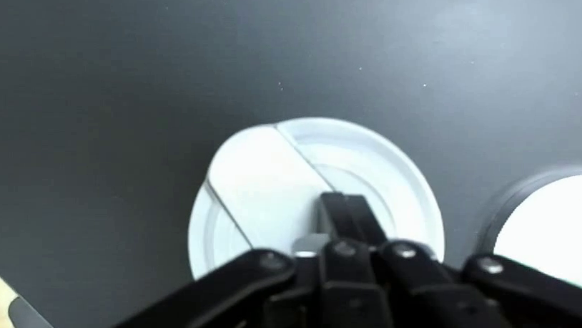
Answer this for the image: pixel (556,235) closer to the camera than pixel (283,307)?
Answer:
No
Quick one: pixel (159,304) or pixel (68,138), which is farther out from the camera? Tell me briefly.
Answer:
Of the two, pixel (68,138) and pixel (159,304), the farther is pixel (68,138).
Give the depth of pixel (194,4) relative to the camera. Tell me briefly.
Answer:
From the lens, pixel (194,4) is about 39.6 cm away.
